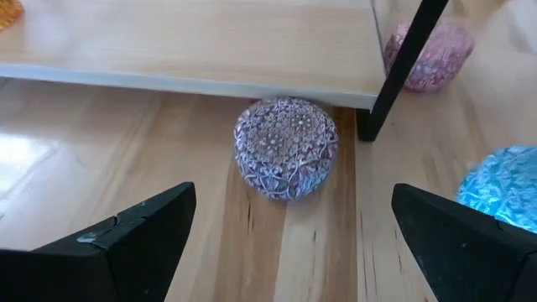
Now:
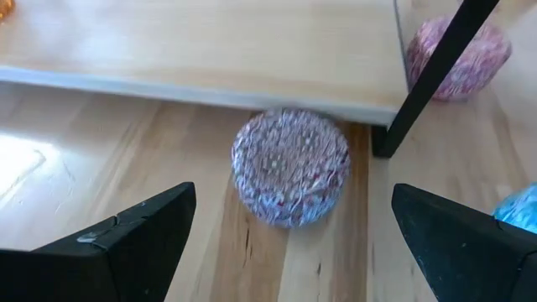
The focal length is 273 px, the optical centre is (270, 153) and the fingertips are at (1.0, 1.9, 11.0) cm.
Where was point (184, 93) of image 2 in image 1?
[183, 84]
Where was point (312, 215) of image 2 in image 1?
[307, 185]
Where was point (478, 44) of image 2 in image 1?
[445, 41]
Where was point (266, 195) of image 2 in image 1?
[266, 167]
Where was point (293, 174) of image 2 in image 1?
[289, 148]
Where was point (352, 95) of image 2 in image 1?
[338, 82]
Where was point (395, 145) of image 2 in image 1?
[377, 128]
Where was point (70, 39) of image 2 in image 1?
[74, 39]
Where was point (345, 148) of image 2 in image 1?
[333, 127]
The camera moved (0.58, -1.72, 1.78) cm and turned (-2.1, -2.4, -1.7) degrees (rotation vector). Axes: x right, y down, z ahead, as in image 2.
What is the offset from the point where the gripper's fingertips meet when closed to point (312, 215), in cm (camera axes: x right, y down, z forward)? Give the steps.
Match in image 1: (307, 185)
Lens distortion: small
With the camera's turn undone = (307, 185) rotated by (2.1, 2.4, 1.7) degrees = (318, 176)
Disparity in y = 176 - 215 = -39 px
Pixels from centre = 176 - 153 = 23 px
Depth = (focal length × move down - pixels from centre × move ahead) / disparity = (273 × (-1.72) - 23 × 1.78) / (-39) = (-469.56 - 40.94) / (-39) = -510.5 / (-39) = 13.1 cm
Right of the camera = (x - centre x) × depth / focal length = (312 - 270) × 13.1 / 273 = 2.0 cm
Down from the camera = (y - centre y) × depth / focal length = (215 - 153) × 13.1 / 273 = 3.0 cm
Offset = (right, down, depth) - fingertips = (2.0, 3.0, 13.1) - (1.0, 1.9, 11.0) = (1.0, 1.1, 2.1) cm
Between the fingers? no
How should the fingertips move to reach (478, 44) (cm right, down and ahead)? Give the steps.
Match in image 1: (445, 41)
Lens distortion: small
With the camera's turn undone = (445, 41) rotated by (2.1, 2.4, 1.7) degrees = (468, 31)
Disparity in y = 31 - 44 = -13 px
Pixels from centre = 31 - 153 = -122 px
Depth = (focal length × move down - pixels from centre × move ahead) / disparity = (273 × (-1.72) - (-122) × 1.78) / (-13) = (-469.56 - (-217.16)) / (-13) = -252.4 / (-13) = 19.4 cm
Right of the camera ≈ 15.0 cm
Down from the camera ≈ -7.9 cm
Offset = (right, down, depth) - fingertips = (15.0, -7.9, 19.4) - (1.0, 1.9, 11.0) = (14.0, -9.8, 8.4) cm
Between the fingers? no
